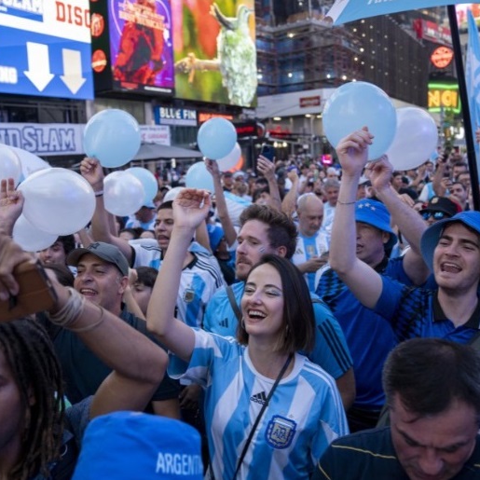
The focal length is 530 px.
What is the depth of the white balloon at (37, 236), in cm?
352.3
